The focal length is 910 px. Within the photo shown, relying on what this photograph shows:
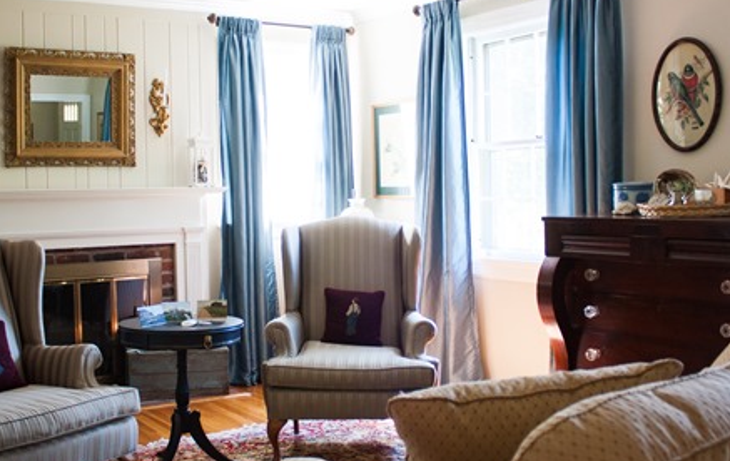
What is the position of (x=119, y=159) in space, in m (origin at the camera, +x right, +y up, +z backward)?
(-1.51, 0.44, -5.58)

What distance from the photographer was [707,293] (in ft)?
11.8

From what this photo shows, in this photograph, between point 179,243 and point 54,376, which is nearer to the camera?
point 54,376

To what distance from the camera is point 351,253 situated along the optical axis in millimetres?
4784

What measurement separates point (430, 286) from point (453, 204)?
0.52 m

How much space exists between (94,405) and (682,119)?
290 centimetres

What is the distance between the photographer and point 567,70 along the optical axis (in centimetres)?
470

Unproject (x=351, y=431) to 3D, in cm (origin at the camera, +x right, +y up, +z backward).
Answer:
(-7, -103, -463)

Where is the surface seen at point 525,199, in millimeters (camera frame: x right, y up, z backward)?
(925, 177, -5320)

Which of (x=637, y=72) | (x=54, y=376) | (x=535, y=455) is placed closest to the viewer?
(x=535, y=455)

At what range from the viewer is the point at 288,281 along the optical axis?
4702 mm

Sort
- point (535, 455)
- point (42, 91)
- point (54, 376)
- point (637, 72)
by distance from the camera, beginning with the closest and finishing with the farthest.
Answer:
point (535, 455), point (54, 376), point (637, 72), point (42, 91)

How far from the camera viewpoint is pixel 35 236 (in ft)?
17.2

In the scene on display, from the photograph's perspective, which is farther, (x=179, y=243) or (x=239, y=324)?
(x=179, y=243)

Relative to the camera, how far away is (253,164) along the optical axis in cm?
594

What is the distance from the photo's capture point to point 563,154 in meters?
4.75

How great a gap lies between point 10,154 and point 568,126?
10.3 ft

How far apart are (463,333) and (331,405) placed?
5.22ft

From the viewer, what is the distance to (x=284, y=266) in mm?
4723

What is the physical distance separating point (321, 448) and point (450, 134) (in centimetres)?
205

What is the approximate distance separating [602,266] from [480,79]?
1.86 meters

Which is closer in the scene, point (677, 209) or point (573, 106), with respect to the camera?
point (677, 209)

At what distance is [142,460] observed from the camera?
4.22 m
